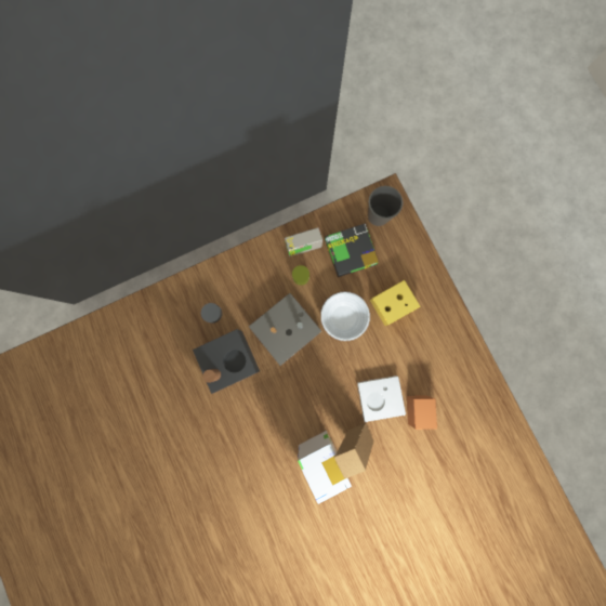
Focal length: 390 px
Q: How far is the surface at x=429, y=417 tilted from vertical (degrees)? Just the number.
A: 90
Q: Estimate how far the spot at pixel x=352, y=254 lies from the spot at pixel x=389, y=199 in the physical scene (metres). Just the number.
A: 0.14
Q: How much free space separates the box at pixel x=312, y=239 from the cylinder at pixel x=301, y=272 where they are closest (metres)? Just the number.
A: 0.03
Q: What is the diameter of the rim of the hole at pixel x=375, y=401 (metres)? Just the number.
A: 0.04
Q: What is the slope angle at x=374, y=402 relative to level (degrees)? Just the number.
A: 1
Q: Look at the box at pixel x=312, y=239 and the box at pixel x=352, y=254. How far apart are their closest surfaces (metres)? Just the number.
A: 0.01
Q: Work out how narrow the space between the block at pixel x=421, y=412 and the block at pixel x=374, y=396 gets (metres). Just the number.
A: 0.01
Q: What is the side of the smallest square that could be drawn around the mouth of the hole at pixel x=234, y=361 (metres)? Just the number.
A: 0.05
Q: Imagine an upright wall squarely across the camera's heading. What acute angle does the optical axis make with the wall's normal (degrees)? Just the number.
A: 83
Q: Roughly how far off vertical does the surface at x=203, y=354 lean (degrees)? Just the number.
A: 90
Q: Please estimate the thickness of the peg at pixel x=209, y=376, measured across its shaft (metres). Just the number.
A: 0.02
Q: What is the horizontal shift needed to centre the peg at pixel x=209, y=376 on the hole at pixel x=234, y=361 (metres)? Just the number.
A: 0.05
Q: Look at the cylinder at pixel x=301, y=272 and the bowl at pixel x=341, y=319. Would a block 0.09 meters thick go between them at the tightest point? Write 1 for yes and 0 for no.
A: 0
